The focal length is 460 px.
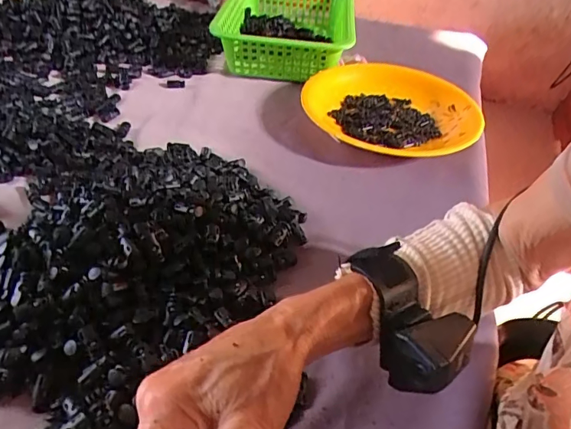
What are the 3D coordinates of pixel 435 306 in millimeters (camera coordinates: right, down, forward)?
(102, 62, 313)

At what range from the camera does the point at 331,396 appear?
1.164 ft

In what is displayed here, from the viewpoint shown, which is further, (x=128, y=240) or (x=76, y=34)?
(x=76, y=34)

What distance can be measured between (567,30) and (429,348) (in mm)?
1820

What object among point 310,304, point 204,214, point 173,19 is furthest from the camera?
point 173,19

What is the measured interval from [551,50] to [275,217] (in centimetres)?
169.3

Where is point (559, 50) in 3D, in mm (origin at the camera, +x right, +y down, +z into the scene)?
(1021, -608, 1686)

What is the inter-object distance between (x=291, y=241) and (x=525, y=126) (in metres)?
1.660

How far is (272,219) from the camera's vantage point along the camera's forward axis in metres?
0.467

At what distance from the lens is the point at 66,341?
0.352 meters

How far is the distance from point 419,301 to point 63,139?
0.450 meters

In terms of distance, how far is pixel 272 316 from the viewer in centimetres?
24.9

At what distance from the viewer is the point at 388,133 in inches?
24.95

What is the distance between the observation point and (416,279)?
0.303 metres

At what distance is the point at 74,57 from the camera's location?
2.408ft

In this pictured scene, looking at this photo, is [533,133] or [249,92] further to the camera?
[533,133]

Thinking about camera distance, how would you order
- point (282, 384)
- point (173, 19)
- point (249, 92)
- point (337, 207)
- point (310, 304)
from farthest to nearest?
point (173, 19), point (249, 92), point (337, 207), point (310, 304), point (282, 384)

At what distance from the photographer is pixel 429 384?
0.832 feet

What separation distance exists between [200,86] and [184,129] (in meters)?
0.134

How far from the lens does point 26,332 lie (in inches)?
13.74

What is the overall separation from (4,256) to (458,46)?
0.848 meters

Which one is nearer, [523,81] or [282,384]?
[282,384]

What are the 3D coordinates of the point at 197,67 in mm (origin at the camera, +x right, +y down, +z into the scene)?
(-145, -244, 755)
